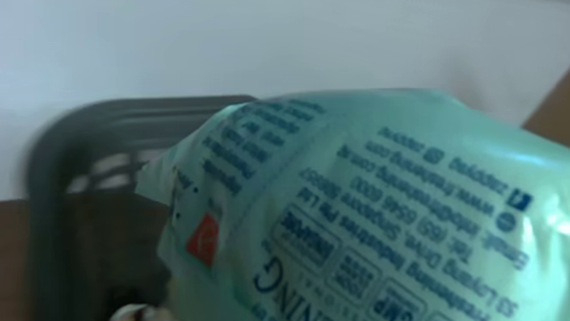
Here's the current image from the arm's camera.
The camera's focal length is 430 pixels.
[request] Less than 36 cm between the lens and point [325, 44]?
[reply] no
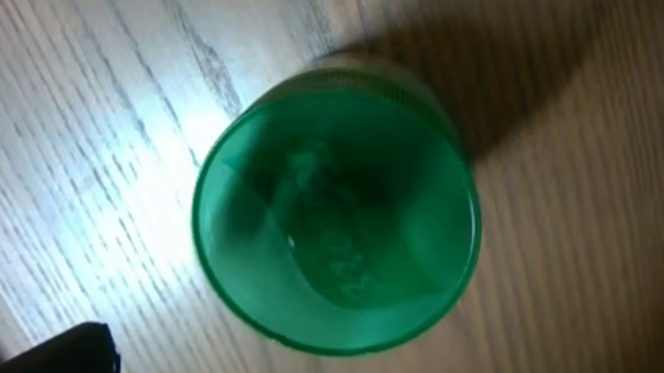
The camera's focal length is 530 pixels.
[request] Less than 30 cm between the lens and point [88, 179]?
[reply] yes
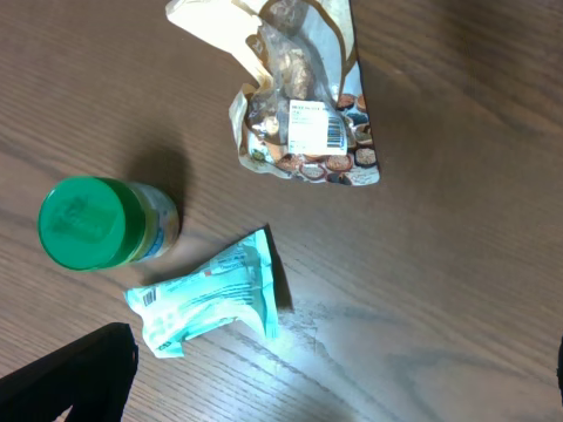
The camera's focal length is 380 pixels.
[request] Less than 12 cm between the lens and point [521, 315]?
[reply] no
